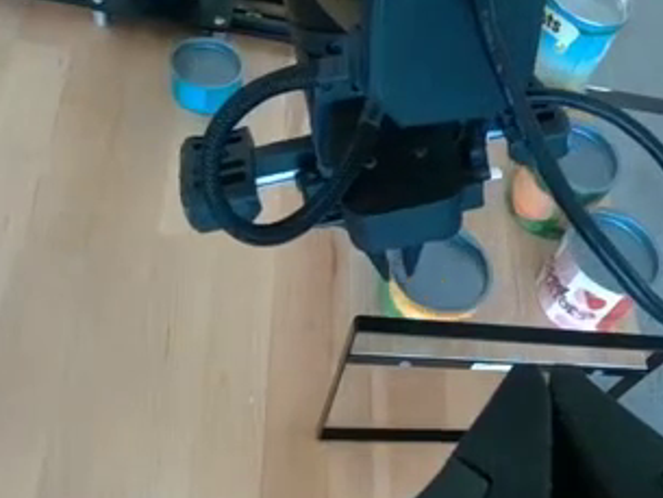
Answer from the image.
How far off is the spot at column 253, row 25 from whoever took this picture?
I'd estimate 75 centimeters.
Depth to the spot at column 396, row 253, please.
Somewhere near 40 centimeters.
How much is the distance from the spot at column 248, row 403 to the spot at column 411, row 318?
Roughly 19 centimeters in a straight line.
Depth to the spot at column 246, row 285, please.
Maybe 59 centimeters.
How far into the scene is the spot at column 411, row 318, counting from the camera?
41 centimeters.
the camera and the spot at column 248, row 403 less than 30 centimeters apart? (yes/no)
No.
